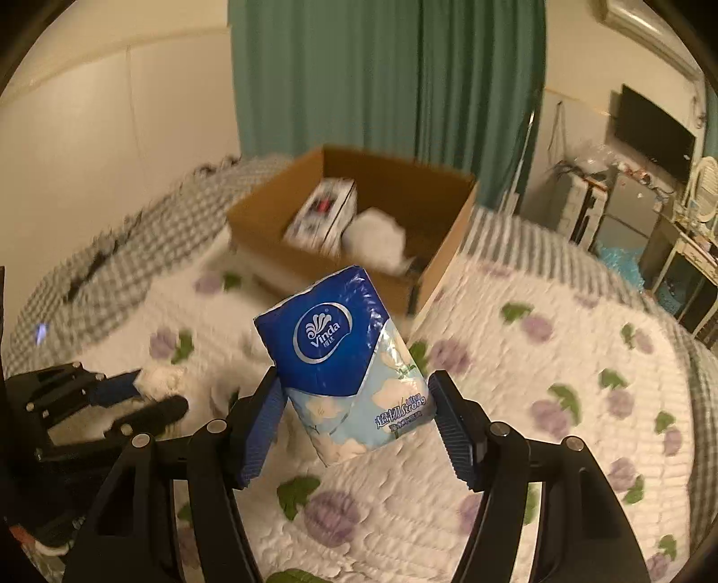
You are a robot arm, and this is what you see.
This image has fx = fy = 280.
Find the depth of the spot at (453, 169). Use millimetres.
Roughly 1878 millimetres.
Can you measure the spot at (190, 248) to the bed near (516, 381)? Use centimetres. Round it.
Roughly 48 centimetres in a straight line.
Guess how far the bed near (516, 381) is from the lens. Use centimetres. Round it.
That's 22 centimetres.
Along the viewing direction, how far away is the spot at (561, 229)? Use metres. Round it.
Roughly 1.28 metres from the viewpoint.
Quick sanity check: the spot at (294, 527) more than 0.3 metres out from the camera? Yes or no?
No
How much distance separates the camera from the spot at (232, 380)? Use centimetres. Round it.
24 centimetres from the camera.
